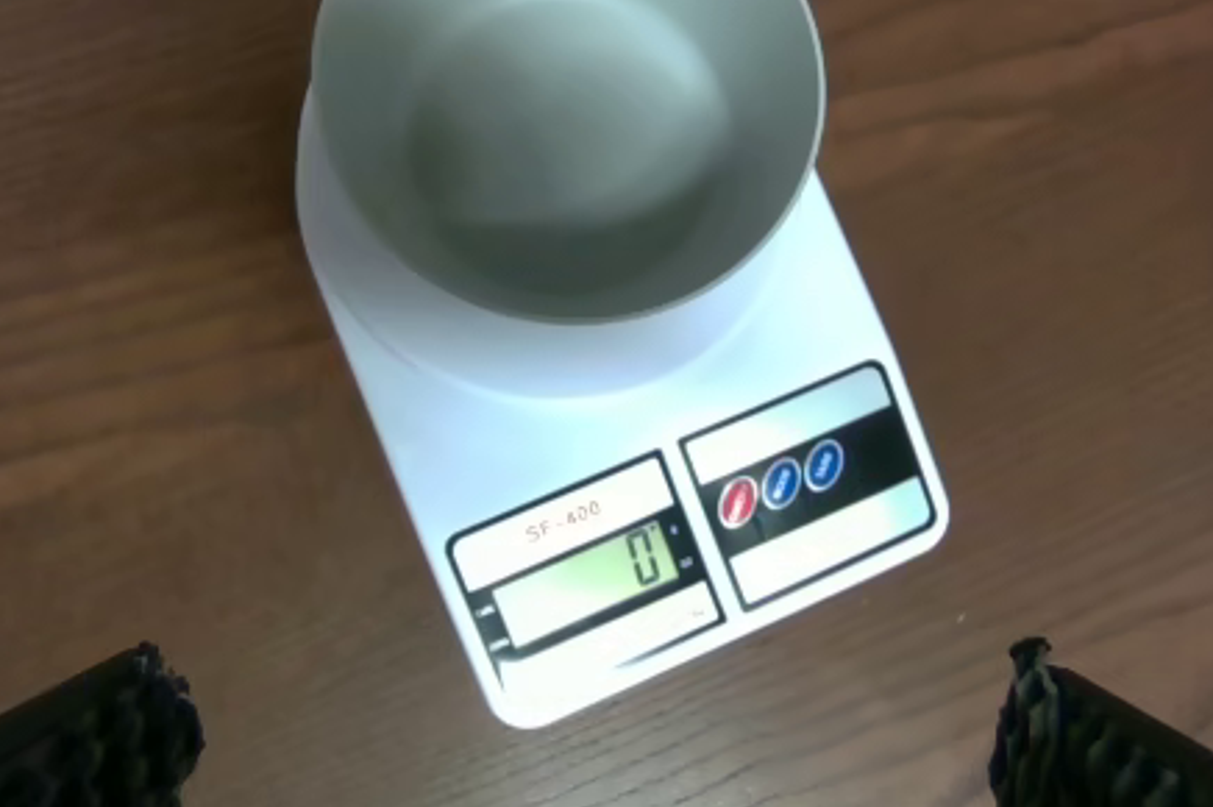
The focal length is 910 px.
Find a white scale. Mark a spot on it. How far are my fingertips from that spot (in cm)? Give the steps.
Where the fingertips would meet: at (593, 716), depth ≈ 9.5 cm
White scale: at (666, 466), depth ≈ 26.4 cm
Forward = object depth - fingertip depth = 26.4 - 9.5 = 16.9 cm
Right of the fingertips ≈ 2.0 cm
Down from the fingertips ≈ -1.4 cm
Distance = √(forward² + right² + down²) = √(16.9² + 2.0² + (-1.4)²) = 17.1 cm
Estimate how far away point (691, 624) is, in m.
0.266
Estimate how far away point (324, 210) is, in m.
0.244
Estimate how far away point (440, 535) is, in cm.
25.5
